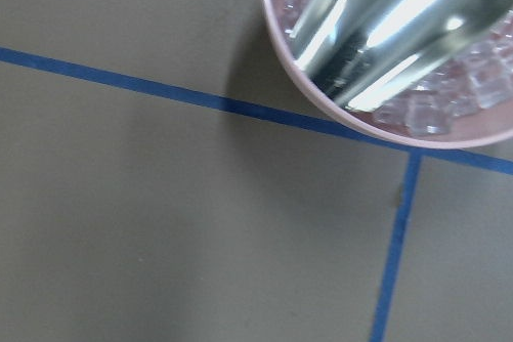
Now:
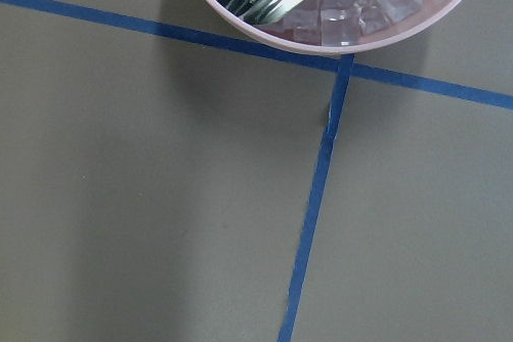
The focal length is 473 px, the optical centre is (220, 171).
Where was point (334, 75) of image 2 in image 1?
[406, 154]
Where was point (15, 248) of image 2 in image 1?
[63, 338]
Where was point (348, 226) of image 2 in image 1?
[423, 314]
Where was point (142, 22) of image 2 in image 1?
[208, 96]
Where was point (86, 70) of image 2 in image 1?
[146, 145]
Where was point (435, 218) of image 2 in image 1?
[512, 305]
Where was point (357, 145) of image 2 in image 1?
[431, 228]
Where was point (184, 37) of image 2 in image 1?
[251, 113]
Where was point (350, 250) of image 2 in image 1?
[426, 339]
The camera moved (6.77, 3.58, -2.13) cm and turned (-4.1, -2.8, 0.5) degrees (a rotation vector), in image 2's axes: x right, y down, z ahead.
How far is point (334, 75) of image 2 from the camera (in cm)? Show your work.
In image 1: (406, 154)
Lens distortion: small
Without the rotation = (406, 154) rotated by (4.1, 2.8, -0.5) degrees = (434, 117)
Disparity in x = 434 − 334 = 100 px
Pixels from centre = 434 − 220 = 214 px
Depth = (focal length × move right − pixels from centre × move ahead) / disparity = (473 × 6.77 − 214 × (-2.13)) / 100 = (3202.21 − (-455.82)) / 100 = 3658.03 / 100 = 36.6 cm
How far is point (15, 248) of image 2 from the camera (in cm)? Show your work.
In image 1: (63, 338)
Lens distortion: small
Without the rotation = (63, 338) rotated by (4.1, 2.8, -0.5) degrees = (93, 300)
Disparity in x = 93 − 15 = 78 px
Pixels from centre = 93 − 220 = -127 px
Depth = (focal length × move right − pixels from centre × move ahead) / disparity = (473 × 6.77 − (-127) × (-2.13)) / 78 = (3202.21 − 270.51) / 78 = 2931.7 / 78 = 37.6 cm
